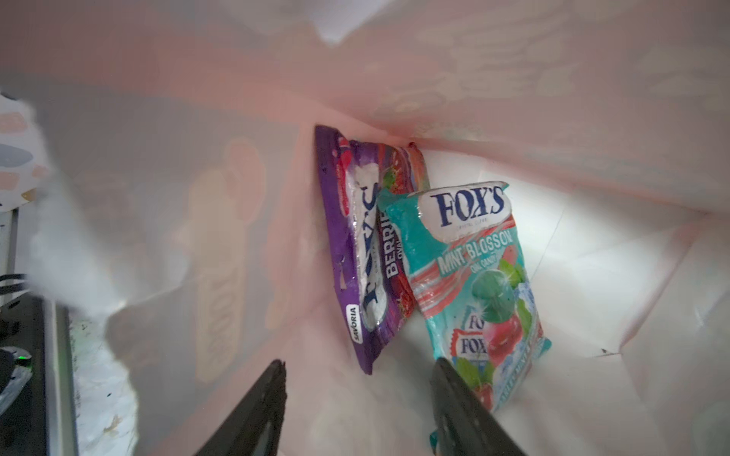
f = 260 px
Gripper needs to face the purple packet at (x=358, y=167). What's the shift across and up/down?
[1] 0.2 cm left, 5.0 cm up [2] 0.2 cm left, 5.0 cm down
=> 1
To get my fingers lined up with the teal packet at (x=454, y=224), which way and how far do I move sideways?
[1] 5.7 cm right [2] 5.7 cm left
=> 1
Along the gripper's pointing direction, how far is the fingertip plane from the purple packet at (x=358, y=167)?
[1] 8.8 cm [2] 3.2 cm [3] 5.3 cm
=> 1
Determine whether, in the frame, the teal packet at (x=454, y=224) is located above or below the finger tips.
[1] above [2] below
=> 1
